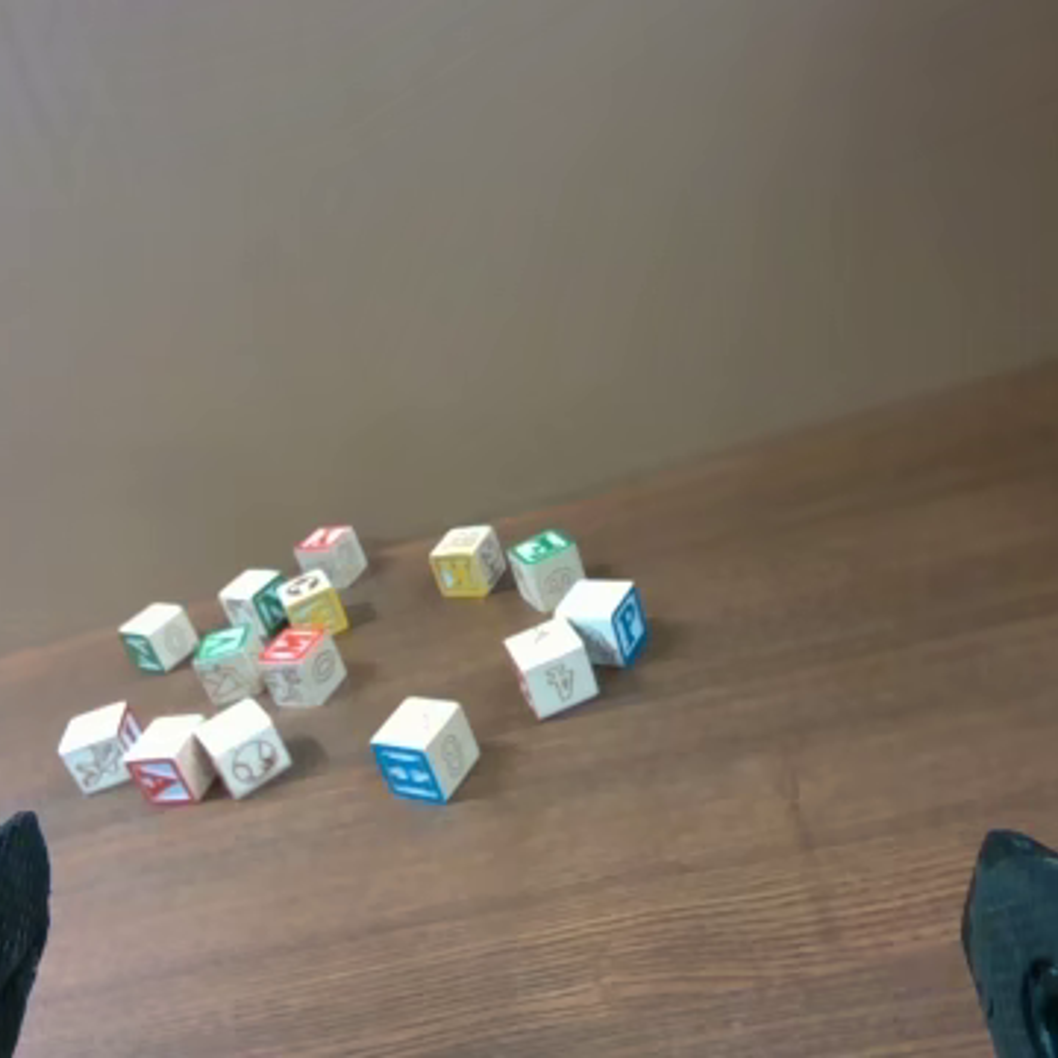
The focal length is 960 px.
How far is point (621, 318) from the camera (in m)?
0.59
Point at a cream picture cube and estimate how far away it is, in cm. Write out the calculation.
Location: (245, 750)
Edge pixels: (222, 711), (266, 784)
Apparent span = sqrt((266 - 222)^2 + (784 - 711)^2) = 85 px
Physical span: about 4.0 cm
Depth = focal length * physical span / apparent span = 960 * 4.0 / 85 = 45.2 cm
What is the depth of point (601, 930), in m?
0.32
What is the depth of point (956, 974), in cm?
26.6
